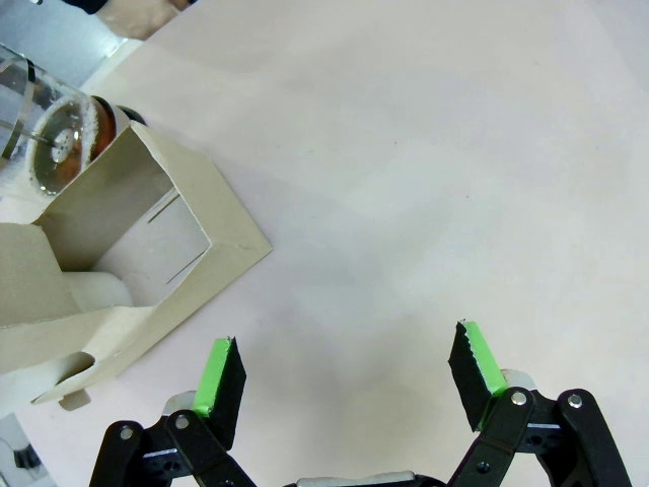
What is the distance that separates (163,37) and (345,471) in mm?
388

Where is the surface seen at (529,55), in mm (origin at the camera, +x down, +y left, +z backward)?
(-150, -159, -226)

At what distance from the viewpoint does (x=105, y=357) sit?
0.597 feet

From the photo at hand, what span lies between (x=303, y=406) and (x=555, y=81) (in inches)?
11.96

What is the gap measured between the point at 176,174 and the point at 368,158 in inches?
4.95

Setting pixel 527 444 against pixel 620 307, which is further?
pixel 620 307

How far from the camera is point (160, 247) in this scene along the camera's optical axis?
25.8 centimetres

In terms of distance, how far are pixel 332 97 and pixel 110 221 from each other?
0.183m

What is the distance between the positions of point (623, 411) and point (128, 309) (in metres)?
0.346

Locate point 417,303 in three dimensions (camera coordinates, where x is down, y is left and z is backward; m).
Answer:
(0.035, -0.060, -0.230)

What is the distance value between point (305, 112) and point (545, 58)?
195 millimetres

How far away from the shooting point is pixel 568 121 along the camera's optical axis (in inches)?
8.63

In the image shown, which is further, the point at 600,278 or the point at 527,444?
the point at 600,278

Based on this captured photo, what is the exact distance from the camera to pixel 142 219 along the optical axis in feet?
0.860

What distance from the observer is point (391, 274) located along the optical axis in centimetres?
23.3

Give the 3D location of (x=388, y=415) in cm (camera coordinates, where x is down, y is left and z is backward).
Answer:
(11.2, -4.3, -22.8)

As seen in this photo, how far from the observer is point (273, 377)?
24.1 centimetres

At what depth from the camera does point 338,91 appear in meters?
0.246

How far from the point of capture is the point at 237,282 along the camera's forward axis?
24.8 cm

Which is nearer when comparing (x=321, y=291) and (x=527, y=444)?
(x=527, y=444)

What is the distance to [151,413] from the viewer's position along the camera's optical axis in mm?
253
